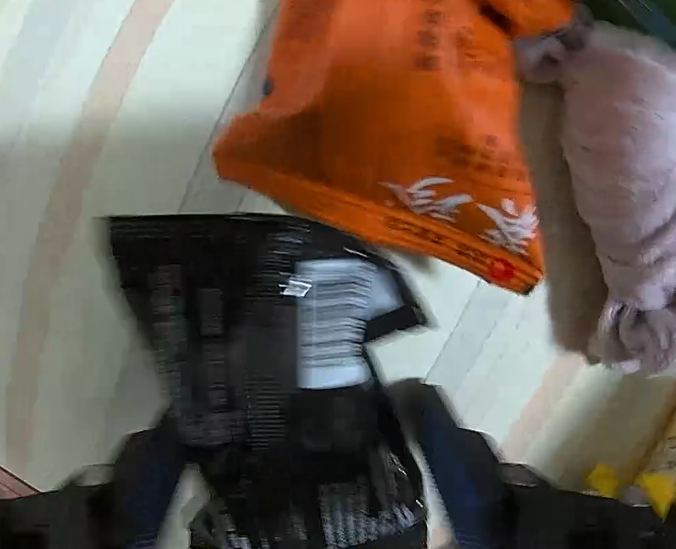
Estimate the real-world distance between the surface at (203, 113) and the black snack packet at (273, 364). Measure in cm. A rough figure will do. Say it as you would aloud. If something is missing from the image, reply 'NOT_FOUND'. six centimetres
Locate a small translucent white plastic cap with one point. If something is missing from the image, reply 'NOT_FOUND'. NOT_FOUND
